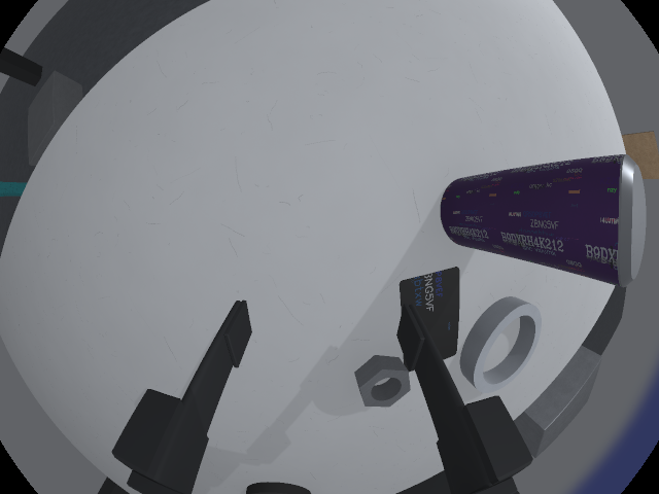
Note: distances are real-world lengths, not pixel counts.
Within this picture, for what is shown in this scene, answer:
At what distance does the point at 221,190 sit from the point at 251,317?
8.9 cm

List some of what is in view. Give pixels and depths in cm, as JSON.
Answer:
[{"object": "card", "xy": [436, 306], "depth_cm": 17.1}, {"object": "nut", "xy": [386, 389], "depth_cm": 16.8}, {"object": "can", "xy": [555, 215], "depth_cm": 6.4}]

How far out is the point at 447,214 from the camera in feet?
0.486

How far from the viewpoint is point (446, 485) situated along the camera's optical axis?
0.534 m

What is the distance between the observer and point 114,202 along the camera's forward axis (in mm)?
132

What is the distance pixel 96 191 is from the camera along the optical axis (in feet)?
0.419

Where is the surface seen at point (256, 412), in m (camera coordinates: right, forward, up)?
(-0.064, 0.169, -0.146)

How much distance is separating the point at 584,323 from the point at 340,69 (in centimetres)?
51.2

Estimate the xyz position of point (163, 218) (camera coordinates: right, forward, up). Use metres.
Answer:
(-0.118, 0.140, 0.020)

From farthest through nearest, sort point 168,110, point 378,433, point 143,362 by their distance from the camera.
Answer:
point 378,433
point 143,362
point 168,110

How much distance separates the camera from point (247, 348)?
15.9cm

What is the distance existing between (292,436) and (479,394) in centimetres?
20.9

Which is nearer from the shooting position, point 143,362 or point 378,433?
point 143,362

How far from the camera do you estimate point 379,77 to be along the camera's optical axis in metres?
0.143

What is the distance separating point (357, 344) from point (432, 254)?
3.45 inches

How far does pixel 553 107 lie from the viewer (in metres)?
0.164

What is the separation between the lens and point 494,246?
112mm

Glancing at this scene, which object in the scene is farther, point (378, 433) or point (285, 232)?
point (378, 433)
